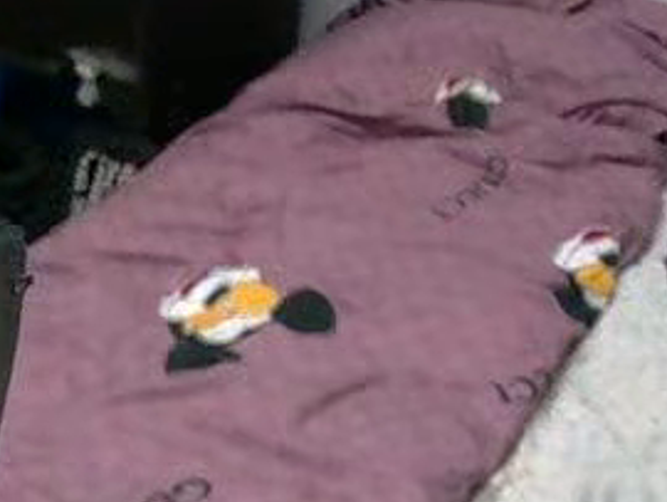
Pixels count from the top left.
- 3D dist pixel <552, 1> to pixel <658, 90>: 191 mm
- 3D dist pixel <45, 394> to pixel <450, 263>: 352 mm
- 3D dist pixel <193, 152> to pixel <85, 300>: 256 mm
